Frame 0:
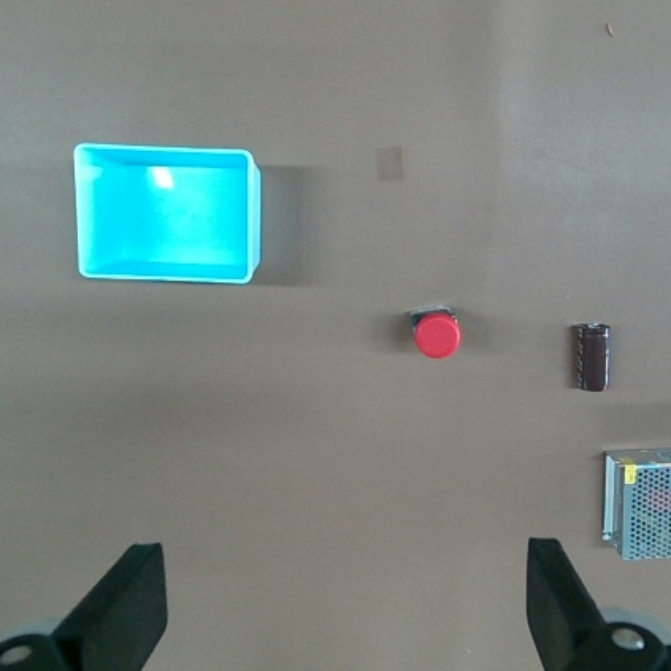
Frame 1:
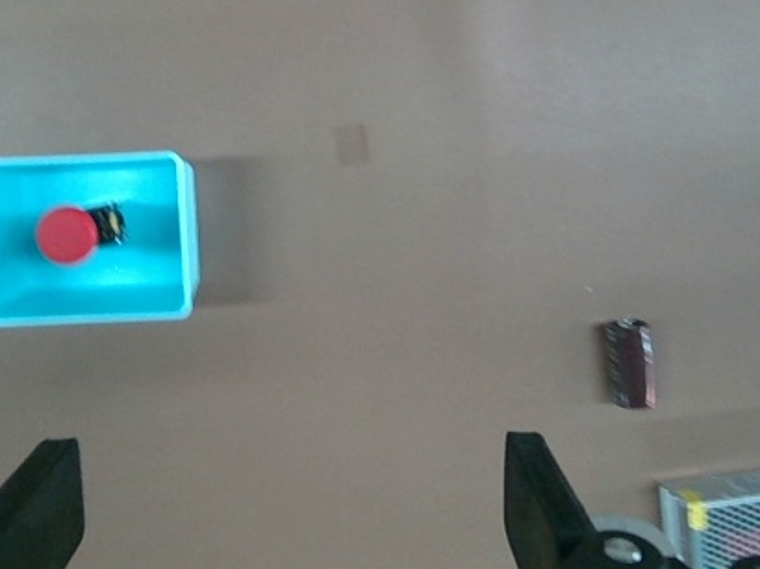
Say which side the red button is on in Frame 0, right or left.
Right.
